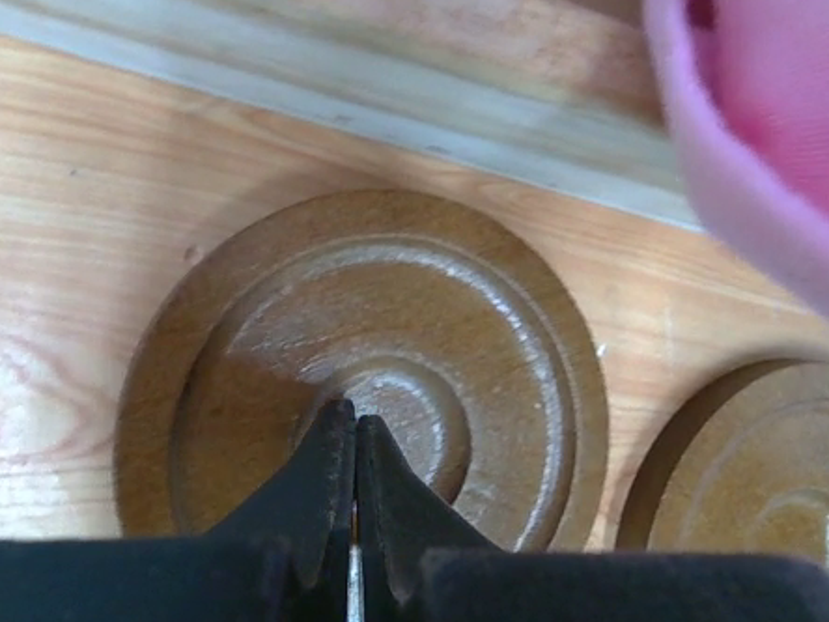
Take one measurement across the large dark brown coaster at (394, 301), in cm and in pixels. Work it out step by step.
Actual size ≈ 10.2 cm
Edges: (136, 357), (601, 375)
Apparent size = √((601 − 136)² + (375 − 357)²) = 465 px
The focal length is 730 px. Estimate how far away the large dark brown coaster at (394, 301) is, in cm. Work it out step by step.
Depth = focal length × actual size ÷ apparent size = 730 × 10.2 ÷ 465 = 16.0 cm
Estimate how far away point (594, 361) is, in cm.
16.7
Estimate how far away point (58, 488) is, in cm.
14.2
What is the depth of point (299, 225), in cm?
14.4
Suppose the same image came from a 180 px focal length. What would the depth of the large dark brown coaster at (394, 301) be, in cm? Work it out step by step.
Depth = focal length × actual size ÷ apparent size = 180 × 10.2 ÷ 465 = 3.9 cm
